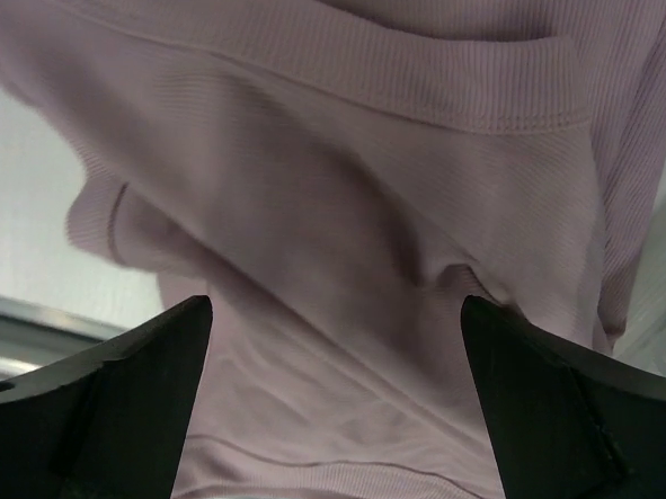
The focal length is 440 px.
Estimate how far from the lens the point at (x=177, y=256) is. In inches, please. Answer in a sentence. Seen from the camera, the point at (x=177, y=256) lies at a depth of 5 inches.
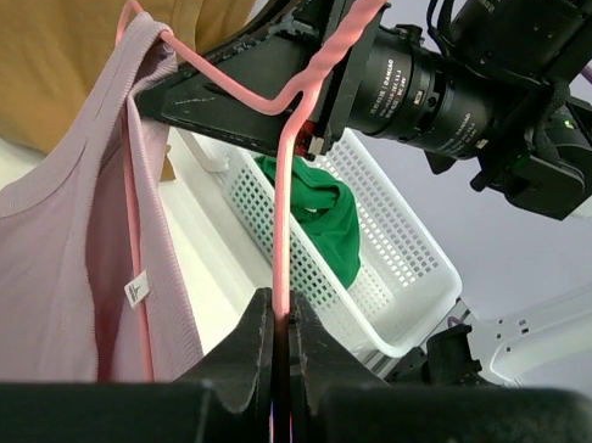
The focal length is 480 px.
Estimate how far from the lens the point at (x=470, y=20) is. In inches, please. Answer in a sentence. Seen from the camera, the point at (x=470, y=20) lies at a depth of 10 inches.
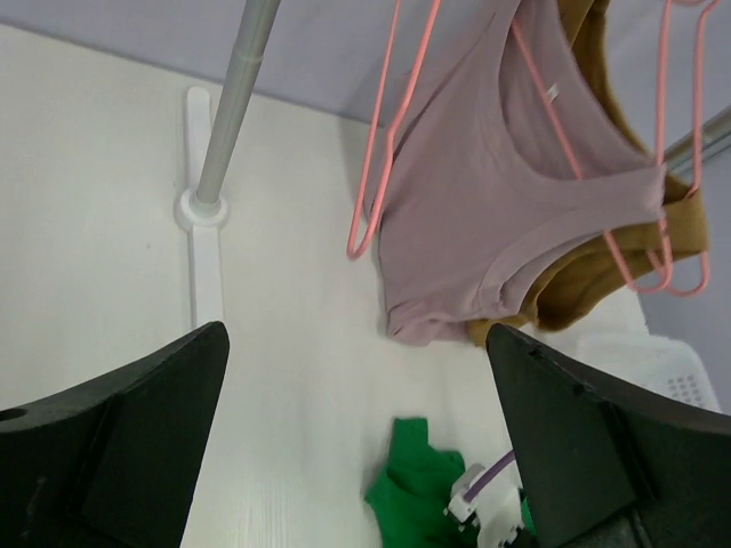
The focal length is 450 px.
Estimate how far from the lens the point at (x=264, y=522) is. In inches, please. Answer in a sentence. Seen from the camera, the point at (x=264, y=522) lies at a depth of 18 inches.
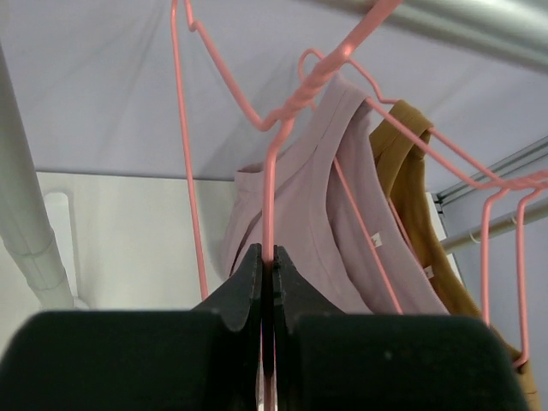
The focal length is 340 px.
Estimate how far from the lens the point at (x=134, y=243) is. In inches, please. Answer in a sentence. Seen from the camera, the point at (x=134, y=243) lies at a depth of 20 inches.
